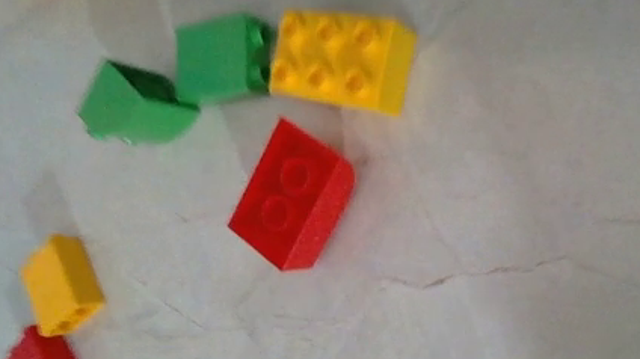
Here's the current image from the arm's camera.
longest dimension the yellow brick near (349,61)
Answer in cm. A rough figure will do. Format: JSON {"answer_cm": 5}
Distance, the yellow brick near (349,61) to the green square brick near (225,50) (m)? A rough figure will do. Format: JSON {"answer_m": 0.06}
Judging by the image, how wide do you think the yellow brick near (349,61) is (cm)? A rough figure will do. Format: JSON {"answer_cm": 3}
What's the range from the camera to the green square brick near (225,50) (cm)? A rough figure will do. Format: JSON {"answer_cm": 24}
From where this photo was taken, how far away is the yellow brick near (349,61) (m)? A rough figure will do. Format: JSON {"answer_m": 0.21}
